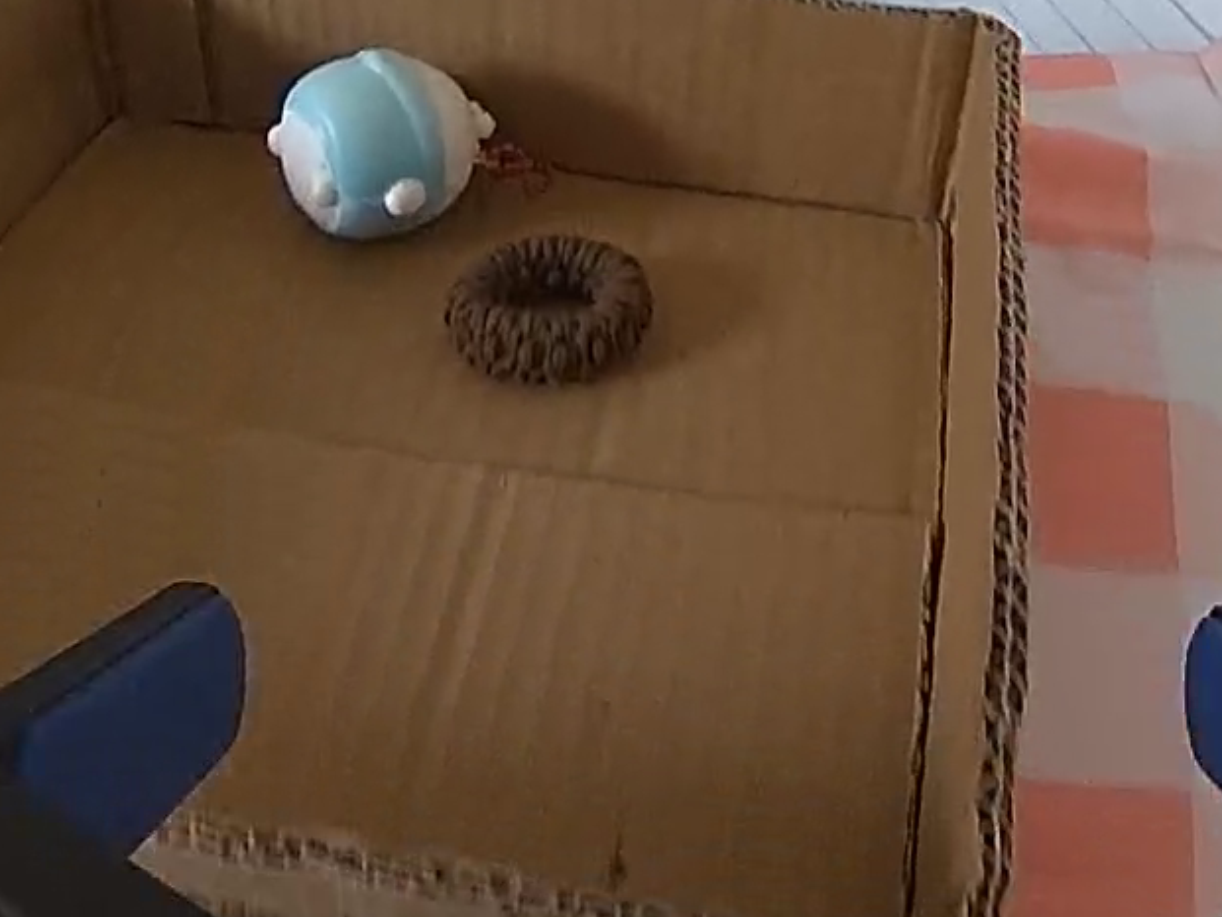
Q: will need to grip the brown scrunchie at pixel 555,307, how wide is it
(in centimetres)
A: 4.6
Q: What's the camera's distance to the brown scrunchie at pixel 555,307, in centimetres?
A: 34.0
